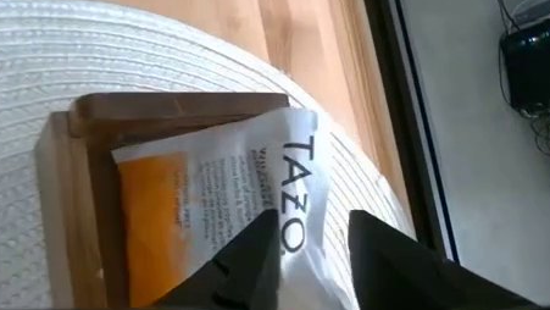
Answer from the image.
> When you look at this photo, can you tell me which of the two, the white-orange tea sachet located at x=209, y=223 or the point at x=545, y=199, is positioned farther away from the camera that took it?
The point at x=545, y=199.
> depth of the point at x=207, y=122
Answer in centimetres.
11.9 cm.
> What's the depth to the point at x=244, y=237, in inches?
3.4 in.
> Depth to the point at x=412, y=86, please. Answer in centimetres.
27.1 cm.
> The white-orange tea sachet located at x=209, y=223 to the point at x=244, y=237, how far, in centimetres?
2.2 cm.
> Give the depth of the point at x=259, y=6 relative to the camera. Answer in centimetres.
22.3 cm.
